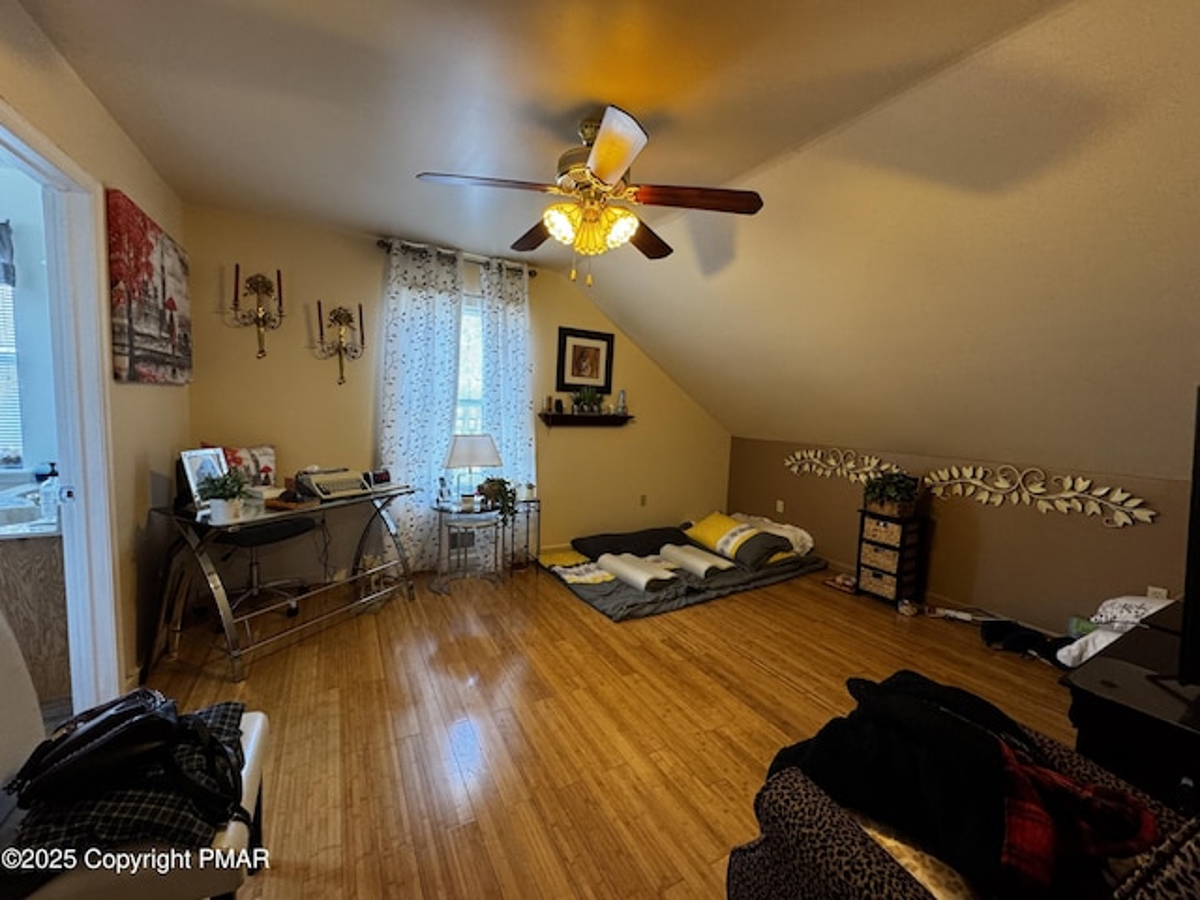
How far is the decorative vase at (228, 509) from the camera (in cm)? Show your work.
Edge pixels: (208, 511), (243, 511)
True size ≈ 16.4 cm
Size in pixels = 243 − 208 = 35 px
Focal length ≈ 490 px
Distance = focal length × true size ÷ size in pixels = 490 × 16.4 ÷ 35 = 229.6 cm
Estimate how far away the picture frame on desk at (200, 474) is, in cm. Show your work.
Edge pixels: (199, 447), (199, 507)
True size ≈ 31.1 cm
Size in pixels = 507 − 447 = 60 px
Distance = focal length × true size ÷ size in pixels = 490 × 31.1 ÷ 60 = 254.0 cm
